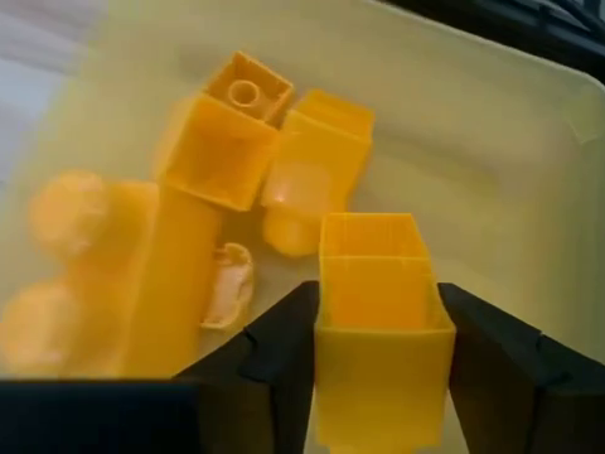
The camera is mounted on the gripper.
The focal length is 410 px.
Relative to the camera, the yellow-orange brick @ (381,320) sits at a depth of 91 millimeters.
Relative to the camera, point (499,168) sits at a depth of 207 millimeters.
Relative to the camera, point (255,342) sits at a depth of 71 millimeters.
